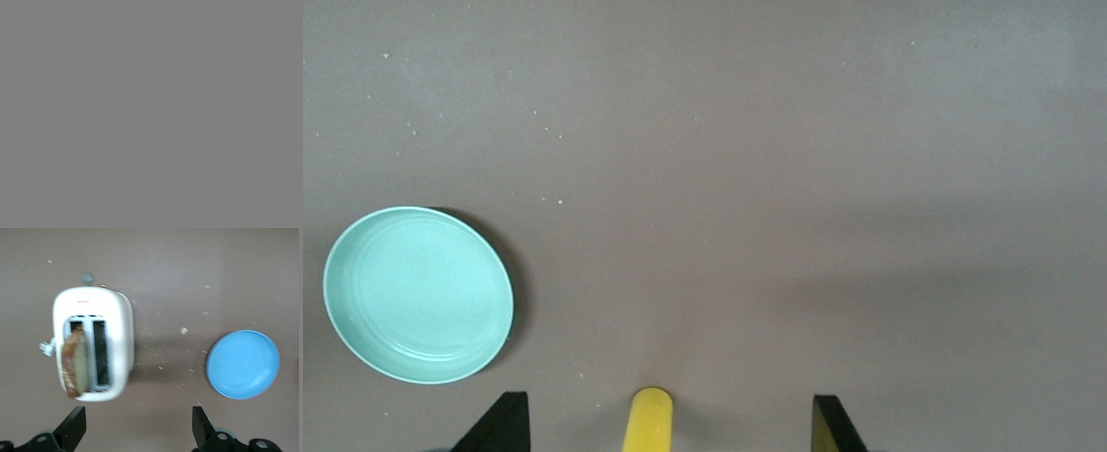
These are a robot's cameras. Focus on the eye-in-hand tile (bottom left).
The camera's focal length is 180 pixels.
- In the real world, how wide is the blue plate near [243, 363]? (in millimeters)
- My estimate is 208 millimeters.
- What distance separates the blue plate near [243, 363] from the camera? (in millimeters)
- The camera is 518 millimeters from the blue plate near [243, 363].
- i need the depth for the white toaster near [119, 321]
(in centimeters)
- The depth is 33.7 centimeters.
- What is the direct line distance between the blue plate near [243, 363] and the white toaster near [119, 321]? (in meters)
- Roughly 0.384 meters in a straight line.
